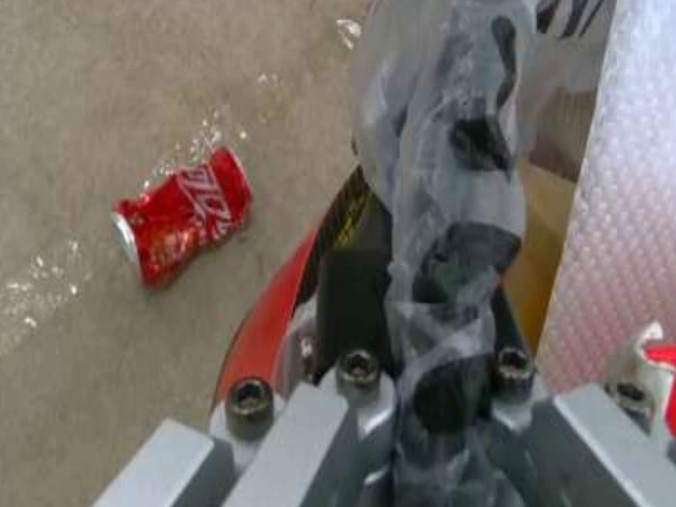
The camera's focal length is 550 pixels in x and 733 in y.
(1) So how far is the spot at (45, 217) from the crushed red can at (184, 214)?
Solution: around 131 mm
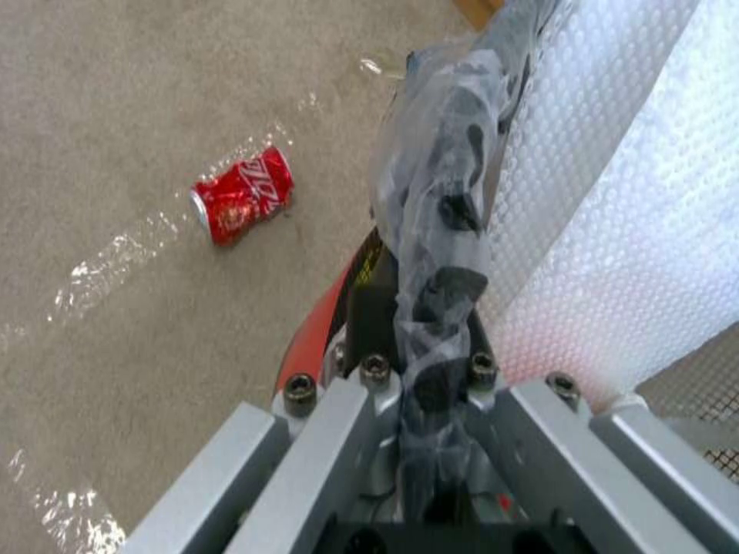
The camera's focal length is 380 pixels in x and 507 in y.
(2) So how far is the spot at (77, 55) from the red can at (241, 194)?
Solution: around 284 mm
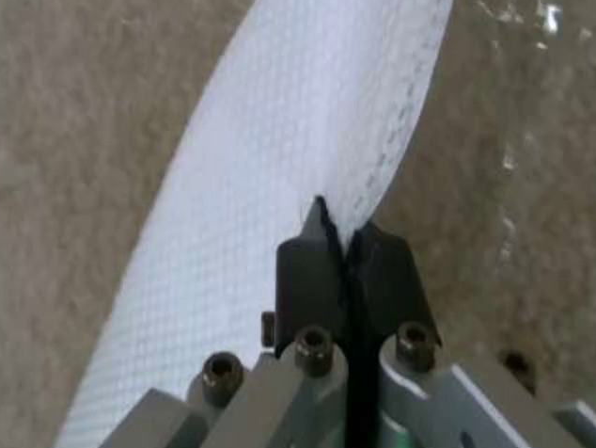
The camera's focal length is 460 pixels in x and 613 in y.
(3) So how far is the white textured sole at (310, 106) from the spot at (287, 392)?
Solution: around 88 mm
